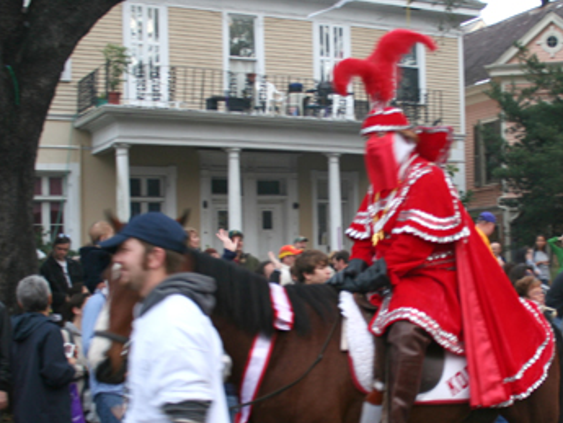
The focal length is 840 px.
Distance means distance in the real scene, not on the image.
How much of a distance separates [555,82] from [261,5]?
753 centimetres

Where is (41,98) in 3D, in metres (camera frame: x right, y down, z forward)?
(-2.32, -1.09, 8.52)

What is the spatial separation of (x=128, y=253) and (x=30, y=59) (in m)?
5.99

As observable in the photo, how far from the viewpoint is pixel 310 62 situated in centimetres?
2165

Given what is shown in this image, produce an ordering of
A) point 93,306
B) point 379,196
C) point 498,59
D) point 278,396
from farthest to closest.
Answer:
point 498,59, point 93,306, point 379,196, point 278,396

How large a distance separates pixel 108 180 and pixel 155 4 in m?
4.26

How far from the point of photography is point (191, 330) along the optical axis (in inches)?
111

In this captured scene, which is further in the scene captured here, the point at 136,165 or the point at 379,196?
the point at 136,165

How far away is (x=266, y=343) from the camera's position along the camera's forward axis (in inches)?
149

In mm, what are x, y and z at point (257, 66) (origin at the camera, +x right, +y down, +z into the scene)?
(-574, -3583, 21175)

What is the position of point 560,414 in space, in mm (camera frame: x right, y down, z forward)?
(1818, 1318, 5251)

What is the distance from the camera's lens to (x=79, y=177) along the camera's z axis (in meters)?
19.5

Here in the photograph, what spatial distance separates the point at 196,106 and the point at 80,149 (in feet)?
9.23

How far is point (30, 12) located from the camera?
28.4 feet

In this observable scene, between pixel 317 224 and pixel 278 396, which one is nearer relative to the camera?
pixel 278 396

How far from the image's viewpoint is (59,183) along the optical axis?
19.7 m

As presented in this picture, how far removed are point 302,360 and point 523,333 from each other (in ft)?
5.20

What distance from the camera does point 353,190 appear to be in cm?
2262

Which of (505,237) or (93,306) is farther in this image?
(505,237)

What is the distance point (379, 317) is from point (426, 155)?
107 cm

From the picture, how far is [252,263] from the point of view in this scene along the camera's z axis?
12.4 meters

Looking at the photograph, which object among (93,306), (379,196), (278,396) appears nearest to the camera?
(278,396)

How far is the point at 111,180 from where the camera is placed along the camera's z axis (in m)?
19.9
